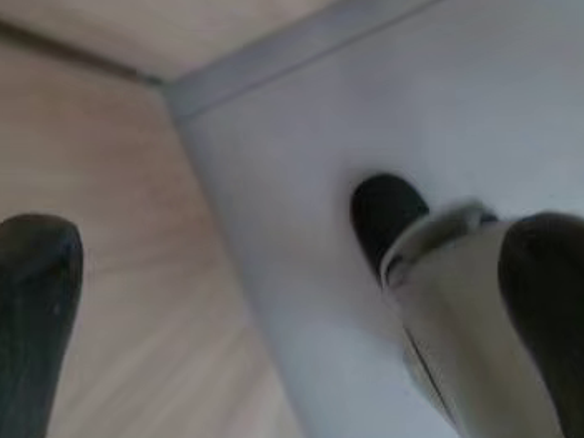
Need depth of the surface at (258, 89) from the camera. (in mm) Digits only.

625

Depth of the surface at (350, 17) from the viewer, in mm? Digits only.

606

When you look at this photo, can you tell me which of the two, the surface at (25, 335) or the surface at (408, 19), is positioned farther away from the camera that took it?

surface at (408, 19)

Less than 100 mm between the lens and the surface at (44, 375)?

yes

Taking 46 mm as the threshold, is the surface at (57, 275) beyond it from the camera?

yes

What's the depth of the surface at (49, 250) in this frame, in mm? Digits only.

85

